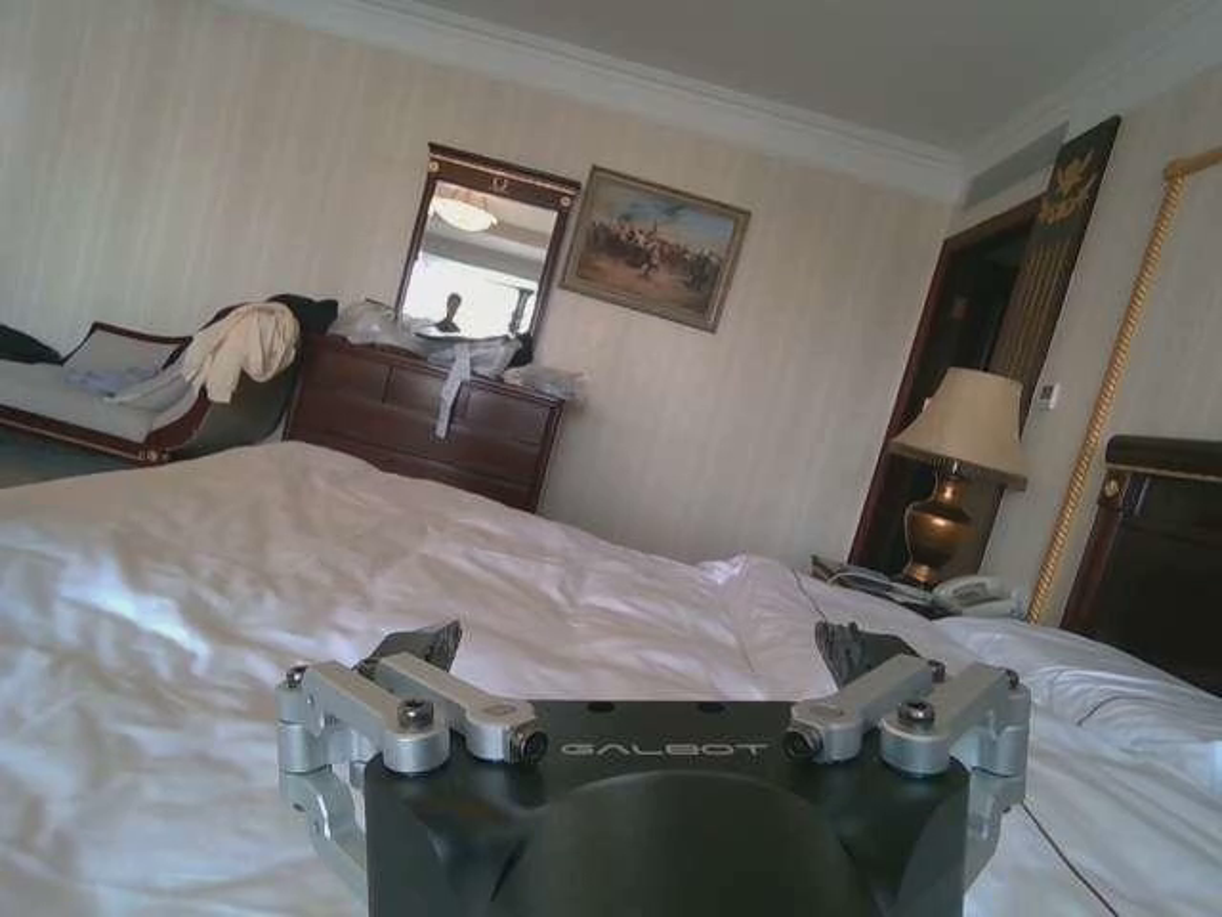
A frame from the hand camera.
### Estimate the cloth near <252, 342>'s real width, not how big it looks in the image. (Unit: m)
0.29 meters.

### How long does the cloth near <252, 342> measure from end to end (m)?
0.48 meters.

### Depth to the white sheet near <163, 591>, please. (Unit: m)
0.78 meters.

